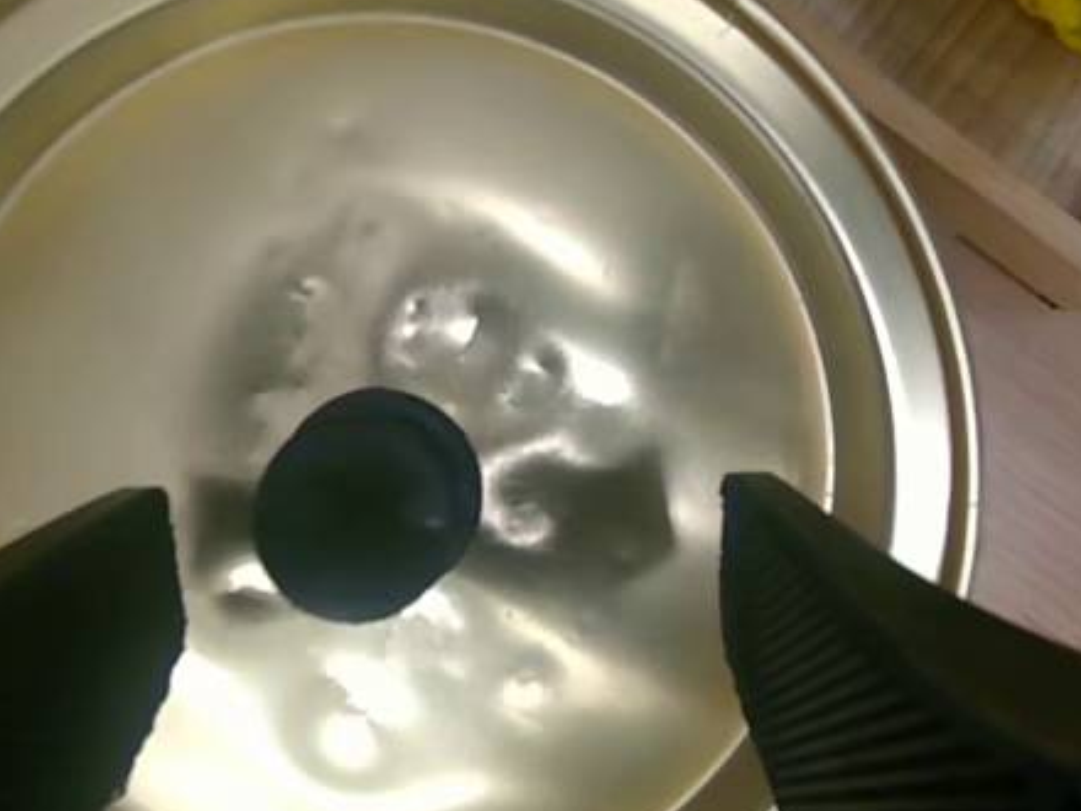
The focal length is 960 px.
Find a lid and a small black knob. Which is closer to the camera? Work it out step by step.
Lid: at (293, 141), depth ≈ 13.4 cm
Small black knob: at (372, 497), depth ≈ 10.6 cm
Compare the depths: 10.6 < 13.4
Answer: small black knob
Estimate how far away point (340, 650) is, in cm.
13.0
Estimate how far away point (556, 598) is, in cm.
13.3
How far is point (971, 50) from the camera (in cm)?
20.9
